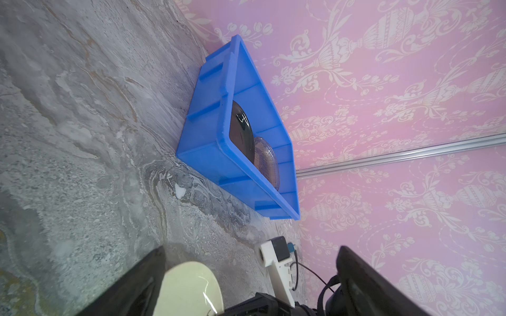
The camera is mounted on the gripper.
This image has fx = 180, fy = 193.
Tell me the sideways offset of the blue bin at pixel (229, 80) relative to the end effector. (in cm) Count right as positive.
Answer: -3.1
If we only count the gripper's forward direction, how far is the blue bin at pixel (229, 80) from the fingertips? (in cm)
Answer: 21.0
